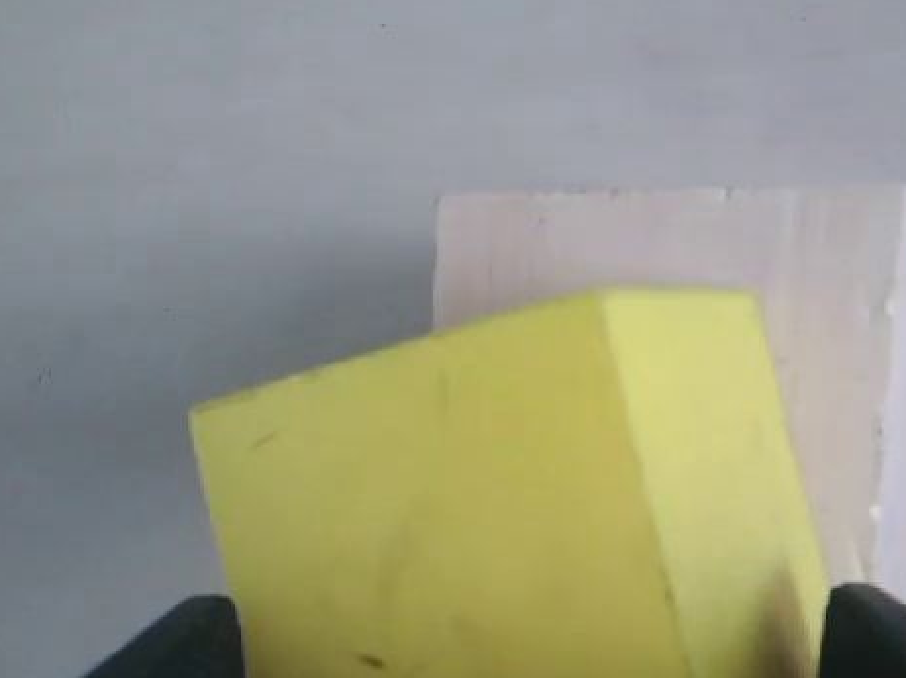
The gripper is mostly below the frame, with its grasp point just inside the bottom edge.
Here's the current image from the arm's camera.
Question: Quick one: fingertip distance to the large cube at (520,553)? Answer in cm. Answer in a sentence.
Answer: Measured from the fingertips, the large cube at (520,553) is 2.4 cm away.

